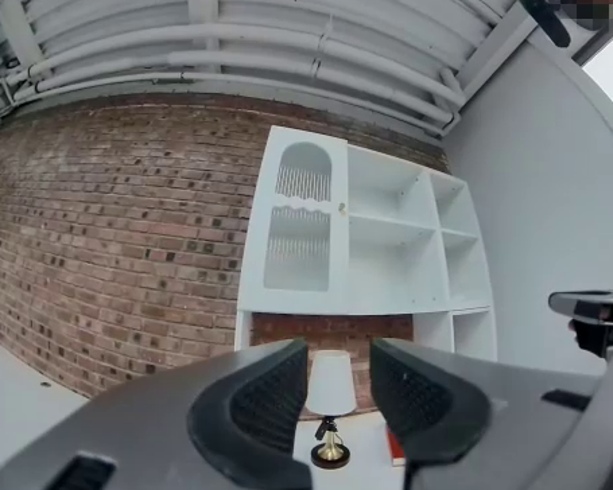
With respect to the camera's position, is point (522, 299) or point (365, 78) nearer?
point (522, 299)

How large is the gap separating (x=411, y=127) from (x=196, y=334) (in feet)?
6.525

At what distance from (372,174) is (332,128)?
559mm

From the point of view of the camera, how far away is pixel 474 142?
107.6 cm

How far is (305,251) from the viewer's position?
0.588 metres

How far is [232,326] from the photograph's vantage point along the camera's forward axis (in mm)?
787

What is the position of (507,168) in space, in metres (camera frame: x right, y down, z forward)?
(1.202, -0.467, 0.835)

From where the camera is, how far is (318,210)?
63.0cm

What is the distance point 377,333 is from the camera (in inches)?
33.82

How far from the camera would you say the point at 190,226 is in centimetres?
88.0

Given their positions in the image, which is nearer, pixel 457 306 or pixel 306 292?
pixel 306 292

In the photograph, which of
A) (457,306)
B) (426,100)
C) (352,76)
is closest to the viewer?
(457,306)

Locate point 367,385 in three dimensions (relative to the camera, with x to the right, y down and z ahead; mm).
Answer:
(249, 630, 777)

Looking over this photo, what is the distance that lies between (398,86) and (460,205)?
101.1 cm

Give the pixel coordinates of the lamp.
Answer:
(332, 387)

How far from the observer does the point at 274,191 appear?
627mm

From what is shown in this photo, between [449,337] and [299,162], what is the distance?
83.6 centimetres

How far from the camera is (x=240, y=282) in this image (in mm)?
531
